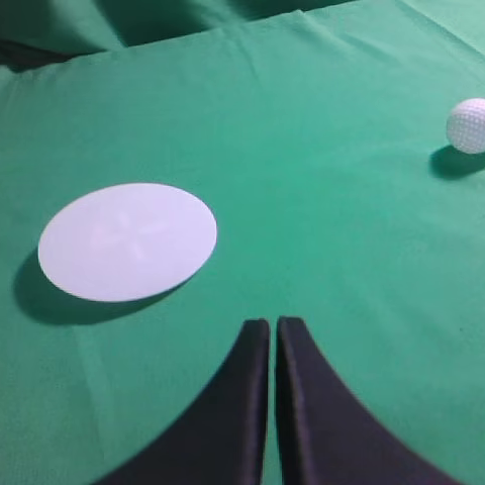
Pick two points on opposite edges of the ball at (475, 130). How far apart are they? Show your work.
Actual span ≈ 3.9 cm
Edges: (475, 98), (475, 153)
Span in the image = 153 - 98 = 55 px
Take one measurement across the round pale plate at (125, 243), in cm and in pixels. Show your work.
Actual span ≈ 11.6 cm
Edges: (41, 263), (214, 220)
Span in the image = sqrt((214 - 41)^2 + (263 - 220)^2) = 178 px
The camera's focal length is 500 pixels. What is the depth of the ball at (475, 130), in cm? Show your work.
Distance from the camera = focal length * actual span / span in the image = 500 * 3.9 / 55 = 35.5 cm
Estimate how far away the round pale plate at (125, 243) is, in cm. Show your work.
Distance from the camera = focal length * actual span / span in the image = 500 * 11.6 / 178 = 32.6 cm
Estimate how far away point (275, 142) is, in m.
0.431
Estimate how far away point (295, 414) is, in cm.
7.8
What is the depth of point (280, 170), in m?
0.398
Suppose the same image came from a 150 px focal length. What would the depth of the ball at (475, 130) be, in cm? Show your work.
Distance from the camera = focal length * actual span / span in the image = 150 * 3.9 / 55 = 10.6 cm
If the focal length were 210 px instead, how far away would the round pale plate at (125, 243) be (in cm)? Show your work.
Distance from the camera = focal length * actual span / span in the image = 210 * 11.6 / 178 = 13.7 cm
